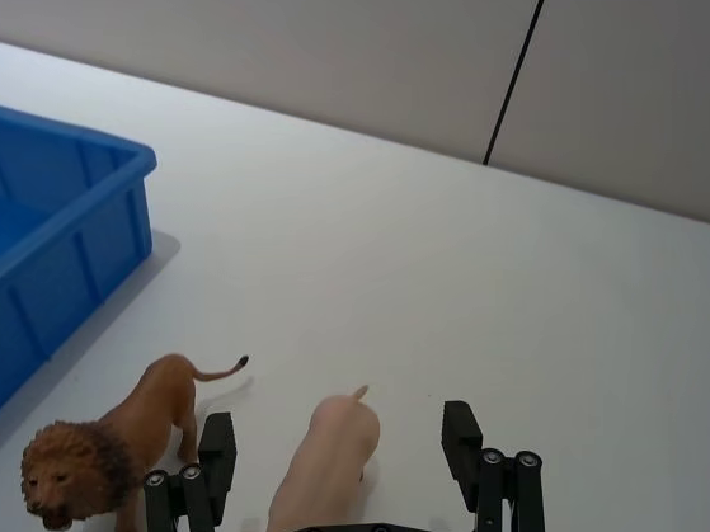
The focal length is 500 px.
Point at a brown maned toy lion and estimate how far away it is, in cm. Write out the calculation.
Location: (123, 439)
Edge pixels: (57, 531), (182, 356)
Span in the image = sqrt((182 - 57)^2 + (531 - 356)^2) = 215 px
Actual span ≈ 7.9 cm
Distance from the camera = focal length * actual span / span in the image = 500 * 7.9 / 215 = 18.4 cm
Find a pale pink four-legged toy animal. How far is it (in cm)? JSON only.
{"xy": [327, 466], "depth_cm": 18.4}
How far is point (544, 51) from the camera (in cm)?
41.4
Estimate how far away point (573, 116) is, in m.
0.44
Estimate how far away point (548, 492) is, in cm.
23.8
